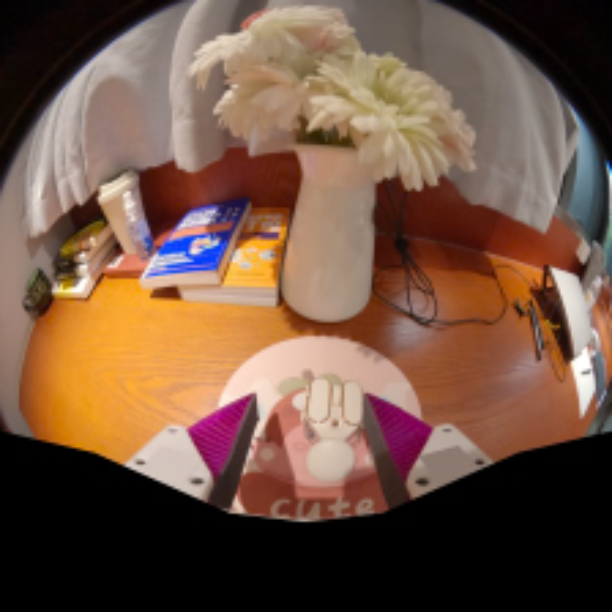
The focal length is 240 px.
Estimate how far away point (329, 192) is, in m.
0.205
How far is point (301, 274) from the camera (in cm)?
28.0
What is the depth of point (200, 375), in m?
0.261
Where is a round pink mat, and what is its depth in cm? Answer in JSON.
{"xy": [277, 367], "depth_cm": 27.1}
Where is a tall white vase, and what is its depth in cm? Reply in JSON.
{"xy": [329, 241], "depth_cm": 24.2}
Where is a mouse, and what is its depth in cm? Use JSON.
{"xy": [331, 419], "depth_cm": 20.4}
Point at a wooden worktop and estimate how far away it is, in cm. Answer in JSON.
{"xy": [165, 356], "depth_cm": 27.3}
